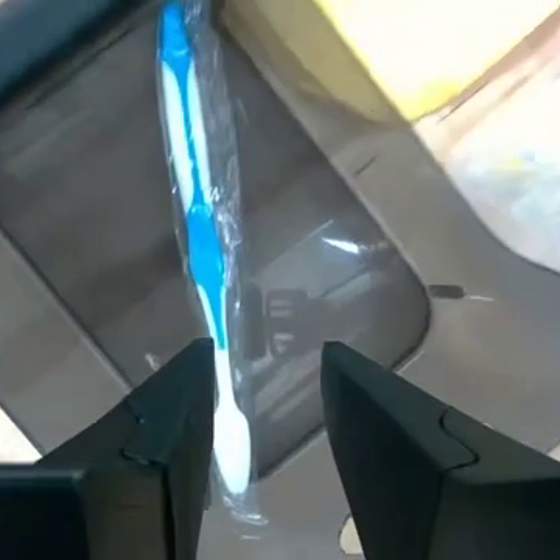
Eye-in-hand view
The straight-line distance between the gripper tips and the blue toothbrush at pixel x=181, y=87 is 12.2cm.
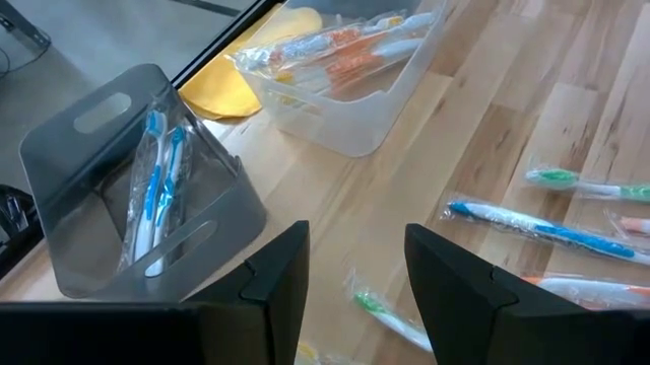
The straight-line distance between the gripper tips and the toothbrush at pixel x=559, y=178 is 22.2cm.
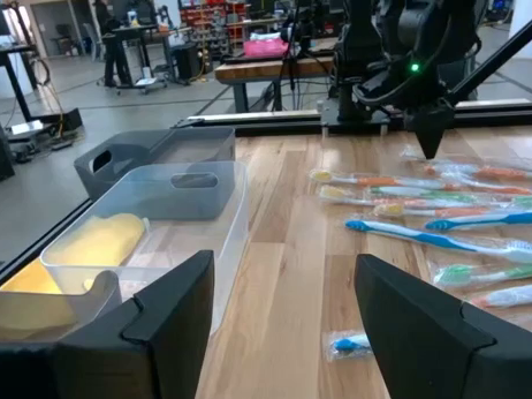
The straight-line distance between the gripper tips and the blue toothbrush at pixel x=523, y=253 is 31.6cm.
